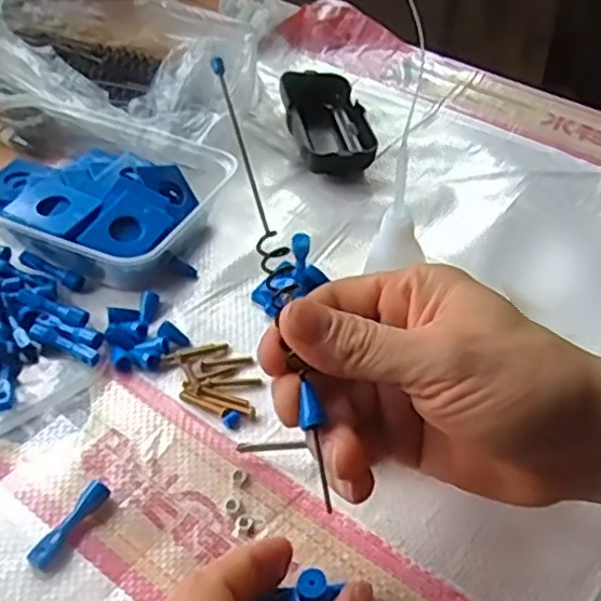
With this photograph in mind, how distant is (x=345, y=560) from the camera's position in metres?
0.30

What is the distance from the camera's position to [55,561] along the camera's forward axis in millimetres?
305

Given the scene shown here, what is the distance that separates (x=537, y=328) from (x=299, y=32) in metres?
0.45

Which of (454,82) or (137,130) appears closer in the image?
(137,130)

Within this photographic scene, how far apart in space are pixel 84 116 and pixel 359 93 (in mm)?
215

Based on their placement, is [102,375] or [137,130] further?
[137,130]

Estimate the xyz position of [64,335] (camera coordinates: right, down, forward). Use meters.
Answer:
(-0.115, 0.016, 0.382)

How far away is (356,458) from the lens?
248 mm

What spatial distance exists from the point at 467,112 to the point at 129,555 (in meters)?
0.41

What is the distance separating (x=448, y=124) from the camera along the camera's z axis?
54.8 centimetres

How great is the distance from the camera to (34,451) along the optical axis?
13.60 inches

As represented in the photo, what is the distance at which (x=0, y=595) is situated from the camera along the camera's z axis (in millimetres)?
298

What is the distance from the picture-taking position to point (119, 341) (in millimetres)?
384

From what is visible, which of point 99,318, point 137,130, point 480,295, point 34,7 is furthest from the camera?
point 34,7

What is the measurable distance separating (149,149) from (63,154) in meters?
0.07

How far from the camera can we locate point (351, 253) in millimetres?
438

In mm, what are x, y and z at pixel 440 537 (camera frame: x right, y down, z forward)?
(58, 97, 304)

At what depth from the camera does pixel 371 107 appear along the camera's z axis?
0.58 meters

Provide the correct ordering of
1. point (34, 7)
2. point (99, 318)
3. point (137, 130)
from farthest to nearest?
point (34, 7) > point (137, 130) > point (99, 318)

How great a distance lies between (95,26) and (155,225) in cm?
27.8

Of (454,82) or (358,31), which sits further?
(358,31)

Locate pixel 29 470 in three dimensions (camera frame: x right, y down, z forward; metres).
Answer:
(-0.115, 0.073, 0.338)

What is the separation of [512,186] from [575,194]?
0.04 metres
